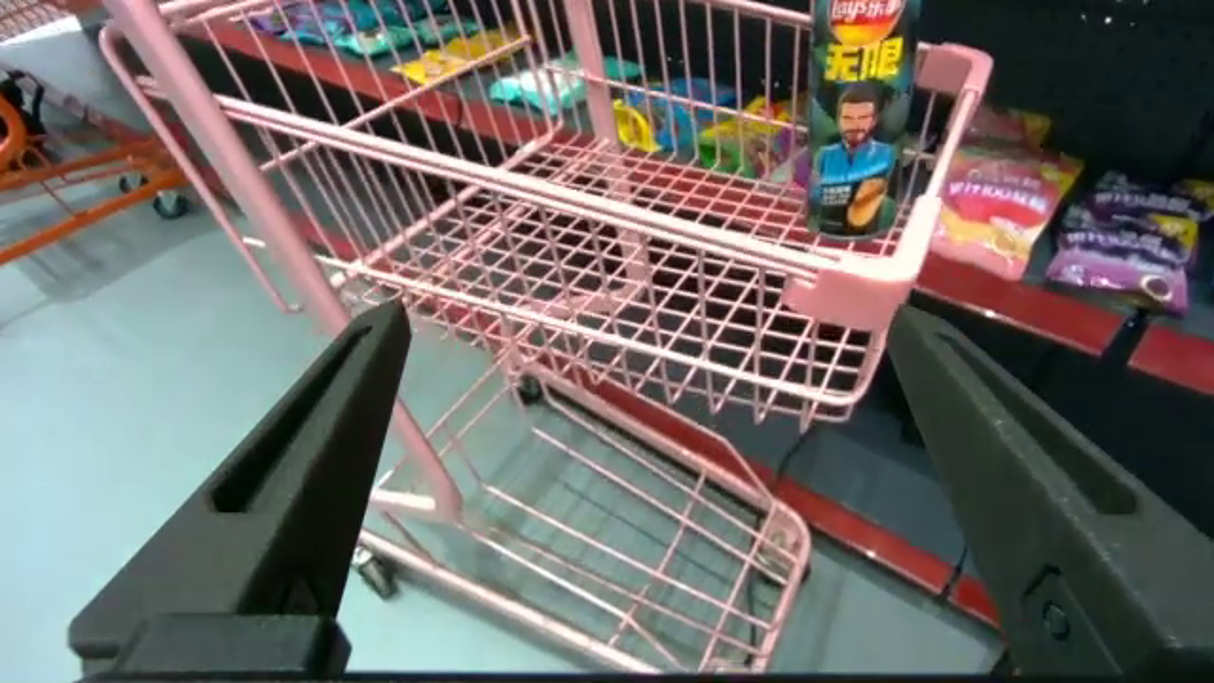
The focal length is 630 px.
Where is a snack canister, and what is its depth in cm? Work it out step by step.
Pixel: (862, 63)
Edges: (810, 114), (905, 120)
Size in pixels = √((905 - 810)² + (120 - 114)²) = 95 px
Actual size ≈ 6.1 cm
Depth = focal length · actual size / size in pixels = 630 · 6.1 / 95 = 40.5 cm
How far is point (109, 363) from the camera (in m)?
1.318
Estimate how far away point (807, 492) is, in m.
0.897
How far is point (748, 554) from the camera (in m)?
0.898
